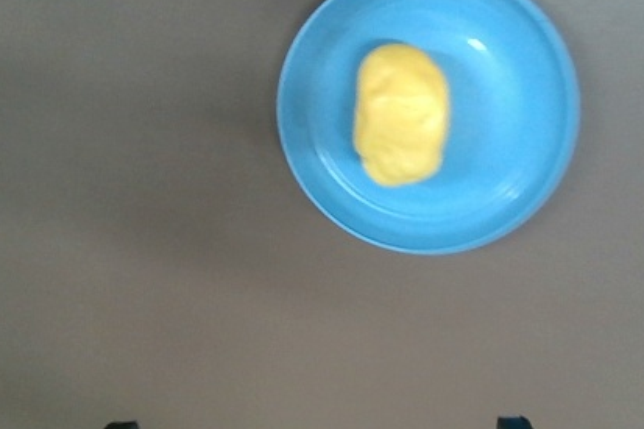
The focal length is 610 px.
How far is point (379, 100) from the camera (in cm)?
36.5
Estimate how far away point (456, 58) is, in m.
0.393
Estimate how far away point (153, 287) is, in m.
0.514
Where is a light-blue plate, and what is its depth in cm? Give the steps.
Location: (499, 50)
Edge pixels: (278, 108), (579, 108)
Size in the image = 579 - 278 = 301 px
True size ≈ 19.6 cm
Distance = focal length × true size / size in the image = 610 × 19.6 / 301 = 39.7 cm
